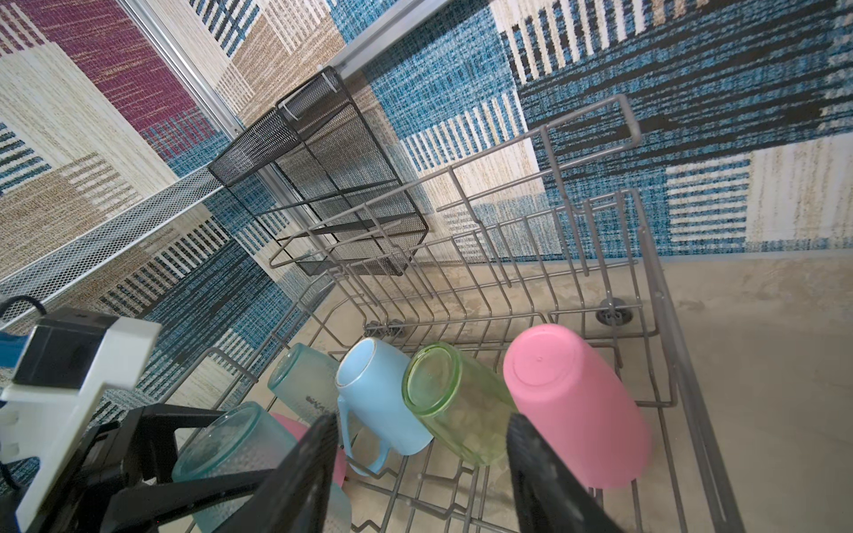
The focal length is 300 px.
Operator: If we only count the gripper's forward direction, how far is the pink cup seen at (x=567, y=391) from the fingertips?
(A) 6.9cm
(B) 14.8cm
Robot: A
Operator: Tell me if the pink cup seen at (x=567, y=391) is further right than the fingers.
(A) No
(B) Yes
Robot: B
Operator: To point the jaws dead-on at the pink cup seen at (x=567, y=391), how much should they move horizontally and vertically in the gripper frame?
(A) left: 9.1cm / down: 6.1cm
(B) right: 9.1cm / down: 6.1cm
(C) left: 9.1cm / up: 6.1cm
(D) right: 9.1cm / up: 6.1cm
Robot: B
